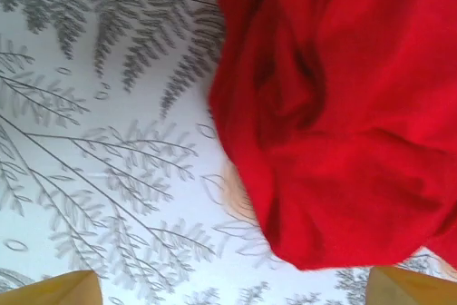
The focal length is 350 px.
From the hand camera, give the red cloth at (362, 97)'s vertical offset from the gripper centerline.
From the hand camera's perspective, the red cloth at (362, 97) is offset from the gripper centerline by 0.031 meters up.
How far laterally do the gripper fingers have to travel to be aligned with the red cloth at (362, 97)?
The TCP must translate sideways to align with the red cloth at (362, 97), by 0.052 meters to the right.
